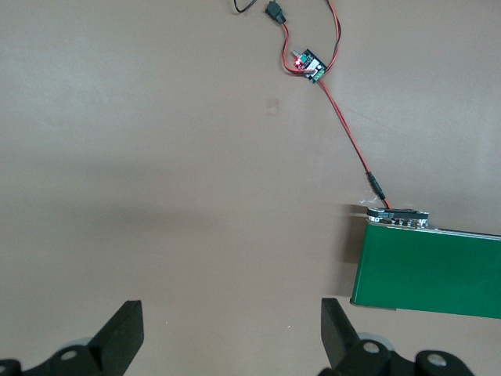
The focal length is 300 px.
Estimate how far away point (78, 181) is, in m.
0.56
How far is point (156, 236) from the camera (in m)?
0.58
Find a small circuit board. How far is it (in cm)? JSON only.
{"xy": [307, 62], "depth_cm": 52.3}
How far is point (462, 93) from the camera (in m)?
0.54
